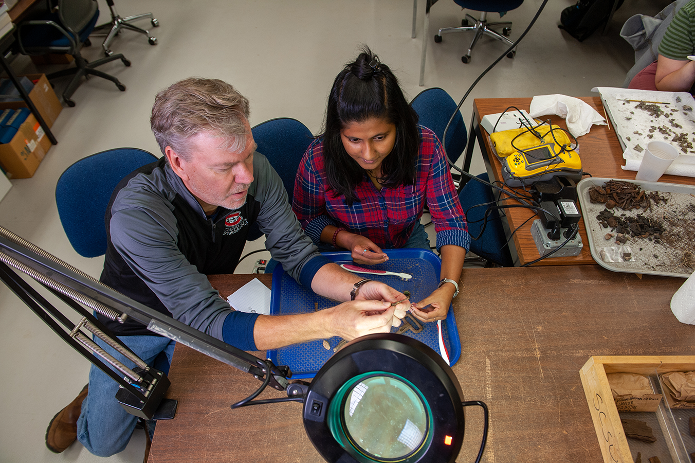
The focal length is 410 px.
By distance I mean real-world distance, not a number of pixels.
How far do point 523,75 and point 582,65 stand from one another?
22.2 inches

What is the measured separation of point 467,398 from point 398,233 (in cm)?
74

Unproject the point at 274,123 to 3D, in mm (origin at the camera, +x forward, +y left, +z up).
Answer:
(1633, 287, 425)

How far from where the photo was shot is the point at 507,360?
110 centimetres

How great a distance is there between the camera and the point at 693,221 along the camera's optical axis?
1.41 m

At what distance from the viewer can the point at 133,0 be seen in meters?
4.39

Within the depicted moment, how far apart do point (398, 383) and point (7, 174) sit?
10.8 ft

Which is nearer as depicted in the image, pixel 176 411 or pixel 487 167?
pixel 176 411

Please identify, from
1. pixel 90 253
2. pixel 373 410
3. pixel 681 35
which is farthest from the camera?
pixel 681 35

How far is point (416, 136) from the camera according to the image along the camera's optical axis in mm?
1360

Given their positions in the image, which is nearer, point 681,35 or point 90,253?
point 90,253

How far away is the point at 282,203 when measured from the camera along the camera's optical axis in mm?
1354

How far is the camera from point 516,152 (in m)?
1.56

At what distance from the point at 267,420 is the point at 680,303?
117cm

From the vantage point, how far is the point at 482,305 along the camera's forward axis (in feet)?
3.98

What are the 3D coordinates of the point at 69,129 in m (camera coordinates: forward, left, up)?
(3.19, 2.14, 0.79)

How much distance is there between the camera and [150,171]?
47.1 inches

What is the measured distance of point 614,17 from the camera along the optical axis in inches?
157

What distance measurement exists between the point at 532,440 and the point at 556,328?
323 mm

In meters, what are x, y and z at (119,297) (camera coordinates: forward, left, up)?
(0.58, 0.32, -0.09)

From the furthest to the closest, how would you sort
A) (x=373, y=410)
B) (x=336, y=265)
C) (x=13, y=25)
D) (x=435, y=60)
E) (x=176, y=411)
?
(x=435, y=60) → (x=13, y=25) → (x=336, y=265) → (x=176, y=411) → (x=373, y=410)

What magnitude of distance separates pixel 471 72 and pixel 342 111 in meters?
2.74

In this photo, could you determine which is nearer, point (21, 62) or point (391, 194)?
point (391, 194)
